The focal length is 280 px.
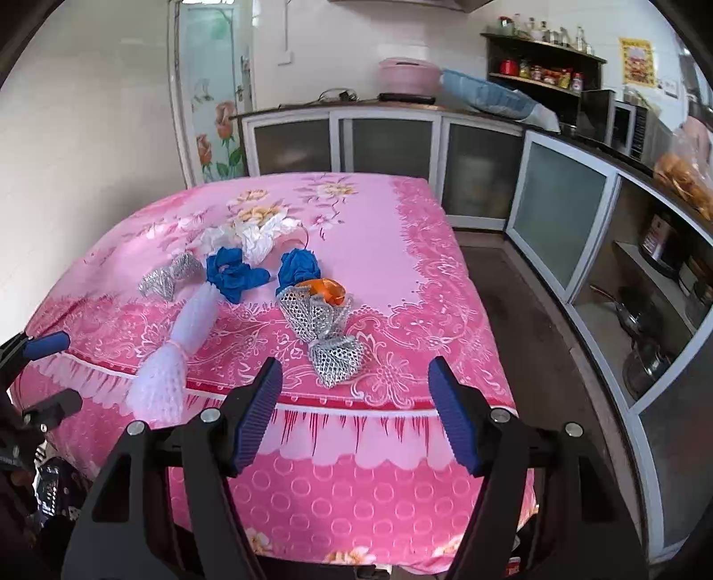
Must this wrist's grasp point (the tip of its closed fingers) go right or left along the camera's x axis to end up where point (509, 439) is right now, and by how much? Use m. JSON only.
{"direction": "right", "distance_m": 0.043}

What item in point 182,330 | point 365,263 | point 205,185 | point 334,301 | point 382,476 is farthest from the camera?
point 205,185

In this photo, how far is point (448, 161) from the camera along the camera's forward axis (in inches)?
46.29

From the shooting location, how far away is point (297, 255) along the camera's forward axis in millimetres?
332

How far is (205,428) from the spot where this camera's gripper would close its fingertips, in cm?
7.9

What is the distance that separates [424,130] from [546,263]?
81.1 centimetres

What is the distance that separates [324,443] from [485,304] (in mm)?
1064

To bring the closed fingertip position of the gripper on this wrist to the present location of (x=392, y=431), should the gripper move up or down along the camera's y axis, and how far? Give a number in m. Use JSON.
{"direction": "down", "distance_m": 0.074}

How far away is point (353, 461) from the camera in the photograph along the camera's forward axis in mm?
175

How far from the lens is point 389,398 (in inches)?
8.57

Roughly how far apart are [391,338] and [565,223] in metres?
1.03

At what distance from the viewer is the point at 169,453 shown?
0.188ft

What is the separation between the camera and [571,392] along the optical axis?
709 mm

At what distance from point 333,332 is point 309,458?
0.12 m

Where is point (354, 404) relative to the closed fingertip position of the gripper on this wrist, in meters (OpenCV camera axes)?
(-0.003, 0.058, 0.083)

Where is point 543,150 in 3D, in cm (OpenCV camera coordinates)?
(83.6, -62.5, 89.8)

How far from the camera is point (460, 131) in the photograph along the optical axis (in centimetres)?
106.7

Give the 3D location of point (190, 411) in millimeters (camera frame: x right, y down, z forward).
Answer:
(-146, 107, 191)

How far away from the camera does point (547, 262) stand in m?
1.00

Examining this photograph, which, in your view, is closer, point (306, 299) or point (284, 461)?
point (284, 461)

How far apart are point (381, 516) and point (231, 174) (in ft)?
8.41

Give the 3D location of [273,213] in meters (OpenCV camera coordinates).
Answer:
(-0.162, -0.149, 0.506)

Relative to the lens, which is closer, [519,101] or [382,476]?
[382,476]

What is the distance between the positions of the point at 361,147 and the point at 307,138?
252 millimetres

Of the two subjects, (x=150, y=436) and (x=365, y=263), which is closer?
(x=150, y=436)

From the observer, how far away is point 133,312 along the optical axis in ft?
0.95

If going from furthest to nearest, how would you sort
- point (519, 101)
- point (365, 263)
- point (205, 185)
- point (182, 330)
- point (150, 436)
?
point (519, 101), point (205, 185), point (365, 263), point (182, 330), point (150, 436)
